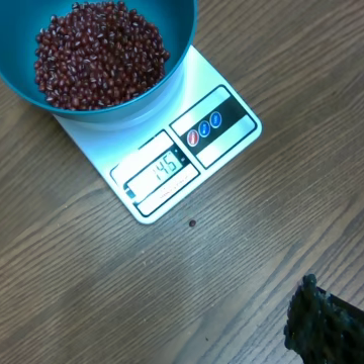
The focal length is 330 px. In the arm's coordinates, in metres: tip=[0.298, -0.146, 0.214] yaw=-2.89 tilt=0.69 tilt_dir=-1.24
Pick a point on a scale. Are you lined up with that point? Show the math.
Scale: at (221, 122)
Going straight down, the gripper lands at: (153, 272)
Offset right in the image ≈ 0.065 m
Offset up in the image ≈ 0.139 m
Image right, in the arm's axes = (cos(yaw), sin(yaw)) = (cos(-2.89), sin(-2.89)) = (-0.969, -0.249)
Image up, in the arm's axes = (-sin(yaw), cos(yaw)) = (0.249, -0.969)
Move = offset right × image right + offset up × image up = 0.065 × (-0.969, -0.249) + 0.139 × (0.249, -0.969) = (-0.028, -0.151) m
Target = tip + move = (0.298, -0.146) + (-0.028, -0.151) = (0.270, -0.297) m
Distance to move = √((-0.028)² + (-0.151)²) = 0.154 m
Lined up (within 0.02 m)? 0.154 ≥ 0.02, so no
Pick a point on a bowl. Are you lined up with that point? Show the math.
Bowl: at (7, 61)
Going straight down, the gripper lands at: (153, 272)
Offset right in the image ≈ -0.119 m
Offset up in the image ≈ 0.168 m
Image right, in the arm's axes = (cos(yaw), sin(yaw)) = (cos(-2.89), sin(-2.89)) = (-0.969, -0.249)
Image up, in the arm's axes = (-sin(yaw), cos(yaw)) = (0.249, -0.969)
Move = offset right × image right + offset up × image up = -0.119 × (-0.969, -0.249) + 0.168 × (0.249, -0.969) = (0.157, -0.133) m
Target = tip + move = (0.298, -0.146) + (0.157, -0.133) = (0.455, -0.279) m
Distance to move = √(0.157² + (-0.133)²) = 0.206 m
Lined up (within 0.02 m)? 0.206 ≥ 0.02, so no
